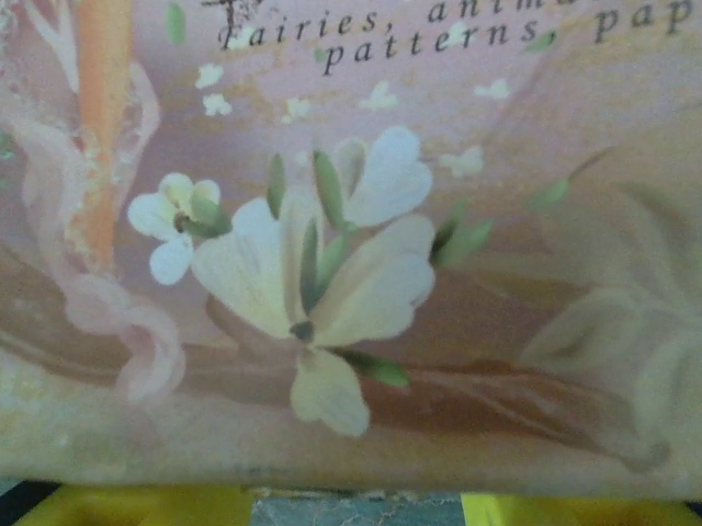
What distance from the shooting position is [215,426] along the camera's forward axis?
6.4 centimetres

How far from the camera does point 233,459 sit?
2.45 inches

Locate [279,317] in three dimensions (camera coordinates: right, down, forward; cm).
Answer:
(-1.2, 0.9, 6.7)

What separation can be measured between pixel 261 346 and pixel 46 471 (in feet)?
0.111

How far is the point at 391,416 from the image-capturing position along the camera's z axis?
6.1 centimetres

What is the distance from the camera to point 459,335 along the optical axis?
61 millimetres

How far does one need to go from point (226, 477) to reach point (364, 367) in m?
0.025

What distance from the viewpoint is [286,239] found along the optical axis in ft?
0.223

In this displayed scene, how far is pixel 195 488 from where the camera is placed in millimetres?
60

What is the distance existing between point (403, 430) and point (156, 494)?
1.36 inches

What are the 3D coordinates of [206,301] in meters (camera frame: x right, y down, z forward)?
(-0.024, 0.007, 0.070)

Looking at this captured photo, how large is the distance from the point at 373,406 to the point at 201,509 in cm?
2.9

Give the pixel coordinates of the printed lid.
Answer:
(363, 274)

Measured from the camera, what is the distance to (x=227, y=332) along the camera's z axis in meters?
0.068

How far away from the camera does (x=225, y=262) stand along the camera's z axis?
0.070 metres
